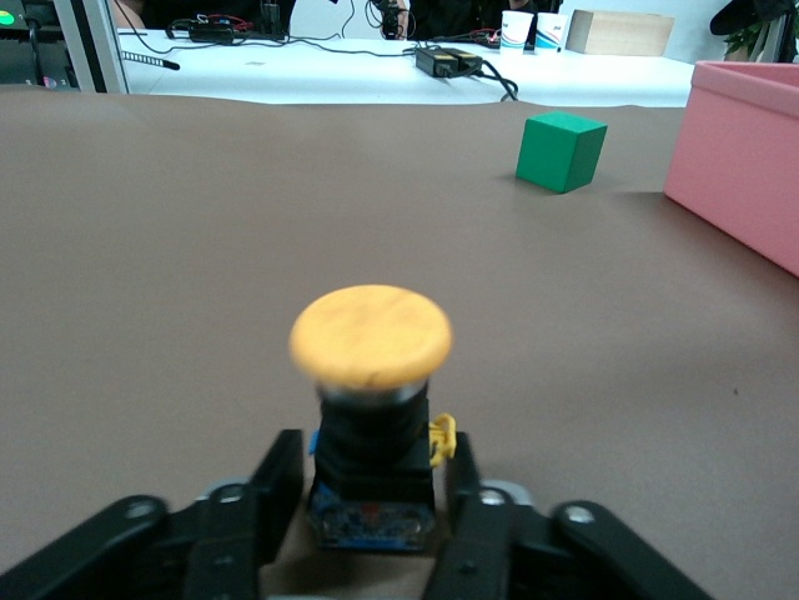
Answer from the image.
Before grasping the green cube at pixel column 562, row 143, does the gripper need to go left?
No.

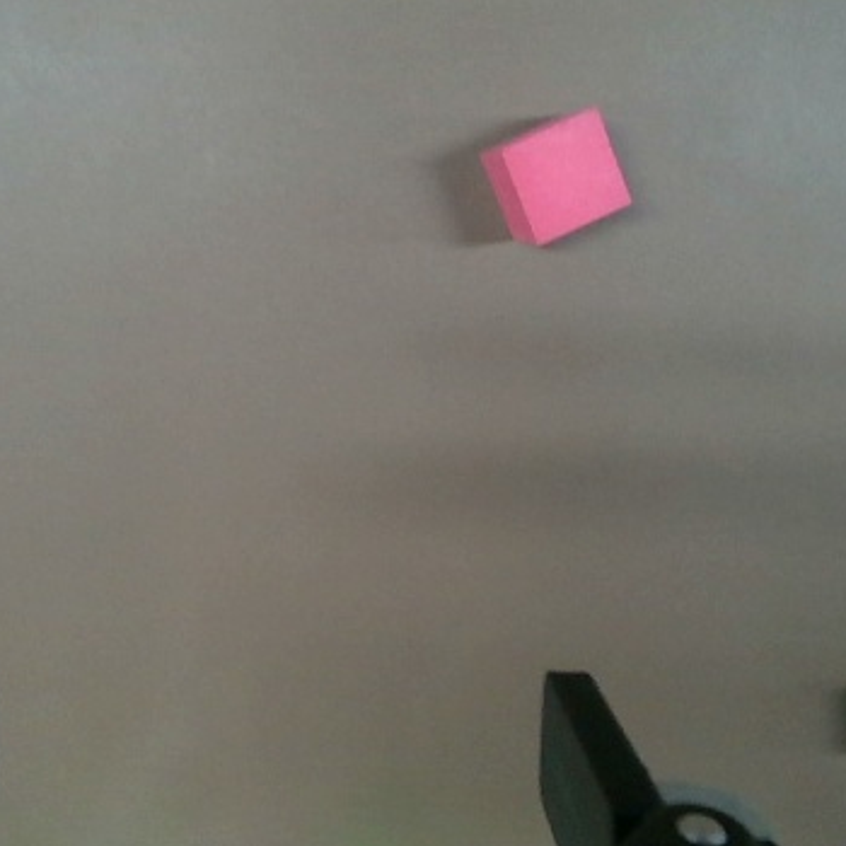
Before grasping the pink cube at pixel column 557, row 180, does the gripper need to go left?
No.

